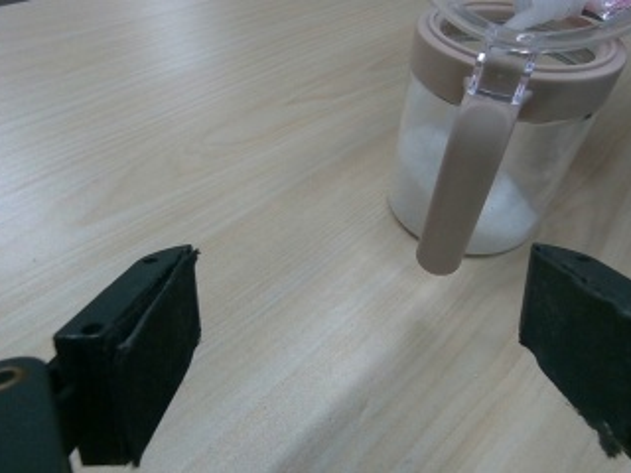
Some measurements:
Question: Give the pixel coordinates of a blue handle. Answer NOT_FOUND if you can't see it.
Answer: NOT_FOUND

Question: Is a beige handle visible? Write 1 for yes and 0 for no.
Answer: 1

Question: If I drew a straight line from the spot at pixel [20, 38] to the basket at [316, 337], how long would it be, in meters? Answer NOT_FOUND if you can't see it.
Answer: NOT_FOUND

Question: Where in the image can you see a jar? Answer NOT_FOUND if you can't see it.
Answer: [490, 156]

